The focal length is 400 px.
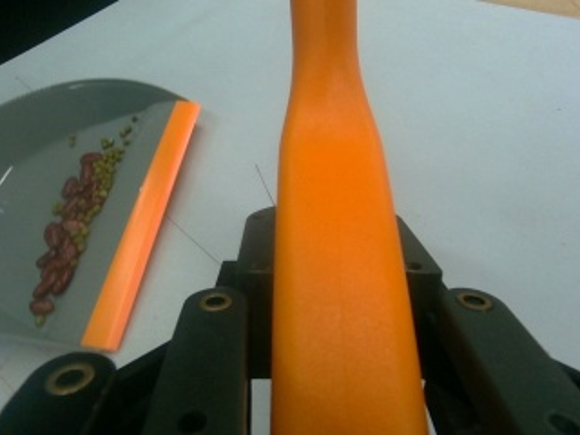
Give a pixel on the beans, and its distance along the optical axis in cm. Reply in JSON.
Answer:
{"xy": [73, 225], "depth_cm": 24.1}

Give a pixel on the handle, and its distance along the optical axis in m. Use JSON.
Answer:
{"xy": [338, 272], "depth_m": 0.073}

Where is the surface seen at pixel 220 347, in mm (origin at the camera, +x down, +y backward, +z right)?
(20, -61, -11)

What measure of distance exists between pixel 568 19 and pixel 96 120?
35.4 cm

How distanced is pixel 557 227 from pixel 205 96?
0.250 meters

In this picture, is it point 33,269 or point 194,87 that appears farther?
point 194,87

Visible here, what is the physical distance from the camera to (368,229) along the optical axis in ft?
0.252

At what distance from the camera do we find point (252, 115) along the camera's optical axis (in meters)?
0.283

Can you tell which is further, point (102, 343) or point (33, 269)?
point (33, 269)

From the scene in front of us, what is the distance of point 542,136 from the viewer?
22.3 centimetres

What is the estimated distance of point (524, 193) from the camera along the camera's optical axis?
0.202 metres

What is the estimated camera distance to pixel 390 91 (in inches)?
10.72

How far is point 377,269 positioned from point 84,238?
213mm

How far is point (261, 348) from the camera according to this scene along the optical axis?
3.12 inches

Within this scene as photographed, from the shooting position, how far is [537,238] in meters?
0.186

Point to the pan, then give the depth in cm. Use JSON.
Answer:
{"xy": [2, 218], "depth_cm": 26.1}

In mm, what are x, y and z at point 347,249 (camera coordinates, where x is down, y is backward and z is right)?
(6, -75, 11)

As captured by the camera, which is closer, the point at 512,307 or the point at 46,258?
the point at 512,307

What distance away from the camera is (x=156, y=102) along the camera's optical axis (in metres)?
0.280
